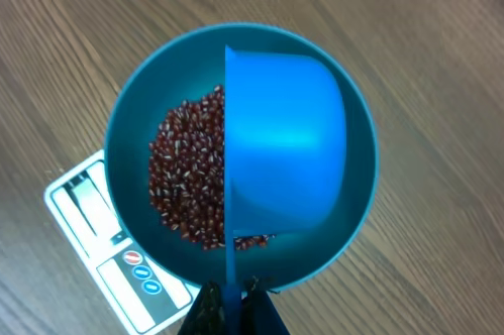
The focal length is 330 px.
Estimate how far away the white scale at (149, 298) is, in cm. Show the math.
Physical span ~ 15.2 cm
Opposite edges: (68, 172), (171, 322)
Span in pixels = sqrt((171 - 68)**2 + (322 - 172)**2) = 182 px
Distance from the camera = focal length * physical span / span in pixels = 330 * 15.2 / 182 = 27.6 cm
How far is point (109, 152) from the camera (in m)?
0.197
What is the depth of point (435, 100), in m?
0.323
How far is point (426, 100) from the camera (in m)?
0.322
